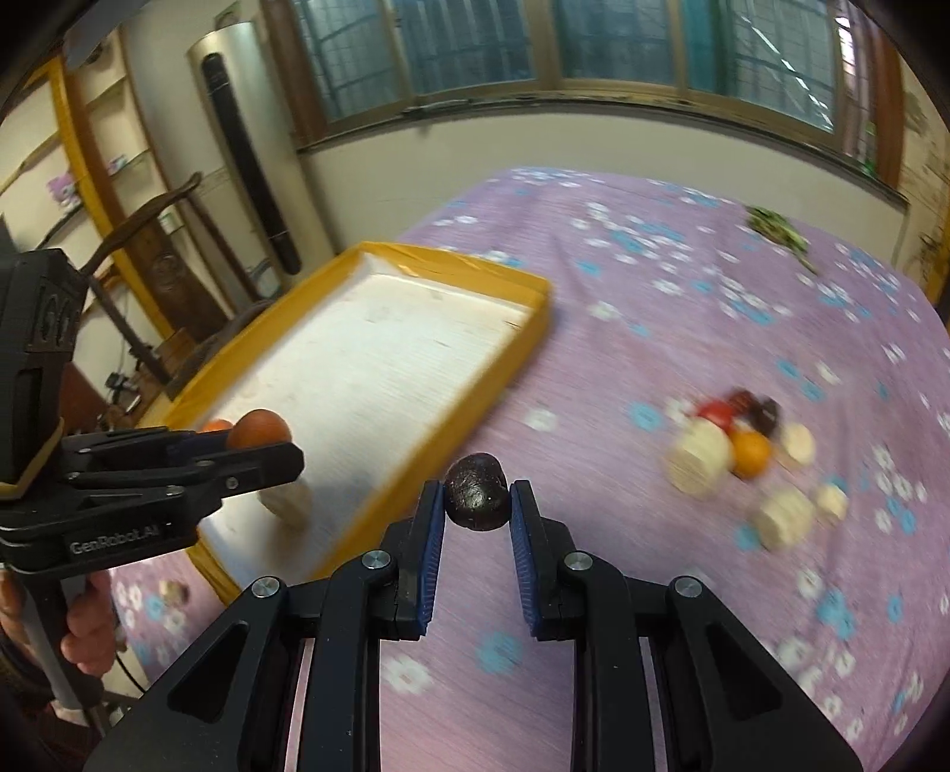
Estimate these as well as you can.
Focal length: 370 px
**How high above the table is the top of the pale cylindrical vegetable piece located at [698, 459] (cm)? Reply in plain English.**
It reaches 3.3cm.

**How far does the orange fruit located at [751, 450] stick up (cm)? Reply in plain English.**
Its top is 2.9cm up.

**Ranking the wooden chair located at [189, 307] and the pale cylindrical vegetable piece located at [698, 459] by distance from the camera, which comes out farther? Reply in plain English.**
The wooden chair is the farther one.

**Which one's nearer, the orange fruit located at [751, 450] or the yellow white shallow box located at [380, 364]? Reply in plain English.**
Should be the orange fruit.

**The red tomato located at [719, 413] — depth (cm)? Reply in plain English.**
About 18.3cm from the camera.

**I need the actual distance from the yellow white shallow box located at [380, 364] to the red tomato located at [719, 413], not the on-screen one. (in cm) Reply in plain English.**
Roughly 25.2cm.

